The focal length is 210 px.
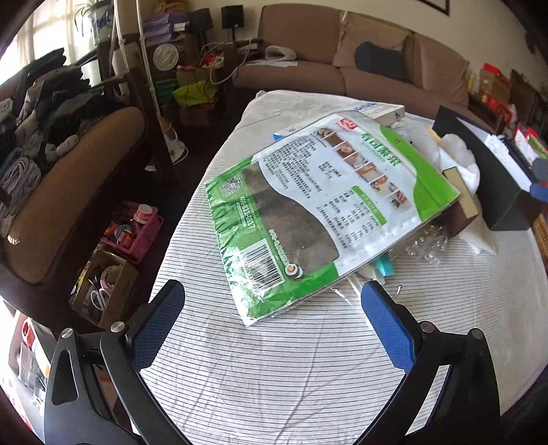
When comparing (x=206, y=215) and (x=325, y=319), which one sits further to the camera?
(x=206, y=215)

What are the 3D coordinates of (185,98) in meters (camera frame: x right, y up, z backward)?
(-0.544, 0.773, -1.077)

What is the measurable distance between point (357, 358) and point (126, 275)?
2.149ft

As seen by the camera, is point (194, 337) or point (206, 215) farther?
point (206, 215)

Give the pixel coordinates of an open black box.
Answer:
(493, 192)

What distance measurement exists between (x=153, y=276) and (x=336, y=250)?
63.4 centimetres

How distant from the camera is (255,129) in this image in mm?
424

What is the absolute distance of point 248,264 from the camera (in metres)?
0.209

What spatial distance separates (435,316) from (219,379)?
0.243m

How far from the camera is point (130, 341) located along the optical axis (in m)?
0.055

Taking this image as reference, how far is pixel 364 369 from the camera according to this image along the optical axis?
5.90 inches

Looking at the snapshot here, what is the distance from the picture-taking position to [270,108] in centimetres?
49.4

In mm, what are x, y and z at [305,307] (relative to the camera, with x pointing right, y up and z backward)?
(33, -85, -194)

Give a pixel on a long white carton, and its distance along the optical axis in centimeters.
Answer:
(377,111), 33.1 centimeters

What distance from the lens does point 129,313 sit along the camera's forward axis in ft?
1.679

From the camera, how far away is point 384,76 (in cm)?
98.6

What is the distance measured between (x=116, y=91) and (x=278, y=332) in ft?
3.159

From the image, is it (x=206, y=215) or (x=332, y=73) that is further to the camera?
(x=332, y=73)

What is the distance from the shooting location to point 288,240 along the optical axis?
8.17 inches
